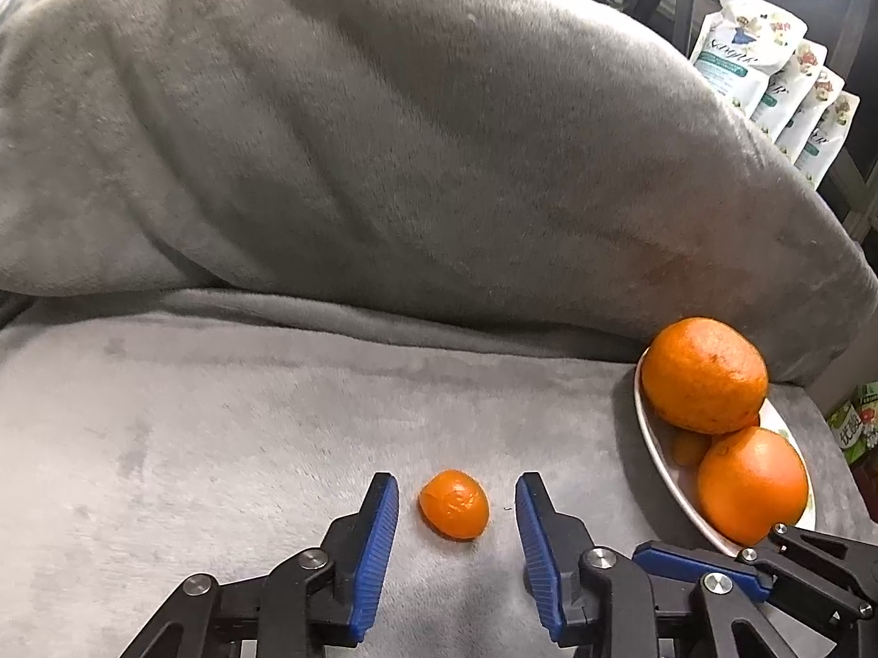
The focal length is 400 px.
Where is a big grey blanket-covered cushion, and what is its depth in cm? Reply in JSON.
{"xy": [424, 137], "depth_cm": 13.5}
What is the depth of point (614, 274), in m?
0.199
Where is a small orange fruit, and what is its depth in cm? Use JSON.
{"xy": [452, 501], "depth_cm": 14.5}
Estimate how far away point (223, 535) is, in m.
0.121
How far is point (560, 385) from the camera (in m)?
0.231
